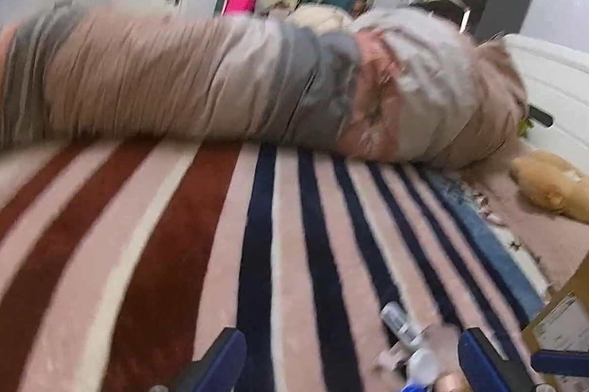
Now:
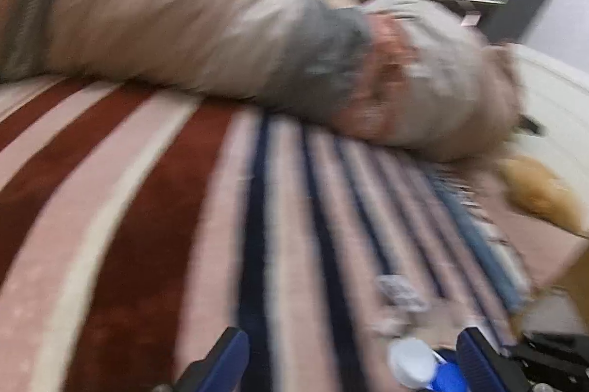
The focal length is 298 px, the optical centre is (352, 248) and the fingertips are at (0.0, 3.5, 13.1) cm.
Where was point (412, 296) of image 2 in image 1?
[413, 323]
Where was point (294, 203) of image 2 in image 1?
[295, 241]
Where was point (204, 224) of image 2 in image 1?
[209, 273]
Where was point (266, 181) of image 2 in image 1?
[268, 221]
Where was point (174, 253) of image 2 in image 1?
[182, 305]
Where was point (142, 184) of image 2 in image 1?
[150, 240]
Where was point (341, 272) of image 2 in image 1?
[343, 306]
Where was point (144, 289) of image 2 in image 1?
[157, 342]
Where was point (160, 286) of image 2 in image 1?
[171, 338]
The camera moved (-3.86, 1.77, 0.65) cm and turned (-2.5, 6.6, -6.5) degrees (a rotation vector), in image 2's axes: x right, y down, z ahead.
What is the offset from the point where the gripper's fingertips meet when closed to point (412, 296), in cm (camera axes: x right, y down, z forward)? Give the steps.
In image 1: (413, 323)
Lens distortion: small
Without the rotation = (413, 323) rotated by (2.5, -6.6, 6.5) degrees = (370, 313)
Shift in x = 370 − 412 = -42 px
Pixels from centre = 370 − 352 = 18 px
Depth = (focal length × move right − pixels from centre × move ahead) ÷ shift = (298 × (-3.86) − 18 × 0.65) ÷ (-42) = (-1150.28 − 11.7) ÷ (-42) = -1161.98 ÷ (-42) = 27.7 cm
Right of the camera = (x − centre x) × depth ÷ focal length = (412 − 352) × 27.7 ÷ 298 = 5.6 cm
Down from the camera = (y − centre y) × depth ÷ focal length = (296 − 248) × 27.7 ÷ 298 = 4.5 cm
From the fingertips = (right, down, depth) − fingertips = (5.6, 4.5, 27.7) − (0.0, 3.5, 13.1) = (5.6, 1.0, 14.6) cm
Between the fingers? no
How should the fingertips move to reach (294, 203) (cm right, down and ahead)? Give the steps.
In image 1: (295, 241)
Lens distortion: small
Without the rotation = (295, 241) rotated by (2.5, -6.6, 6.5) degrees = (260, 219)
Shift in x = 260 − 294 = -34 px
Pixels from centre = 260 − 352 = -92 px
Depth = (focal length × move right − pixels from centre × move ahead) ÷ shift = (298 × (-3.86) − (-92) × 0.65) ÷ (-34) = (-1150.28 − (-59.8)) ÷ (-34) = -1090.48 ÷ (-34) = 32.1 cm
Right of the camera ≈ -6.4 cm
Down from the camera ≈ -5.0 cm
From the fingertips = (right, down, depth) − fingertips = (-6.4, -5.0, 32.1) − (0.0, 3.5, 13.1) = (-6.4, -8.5, 19.0) cm
Between the fingers? no
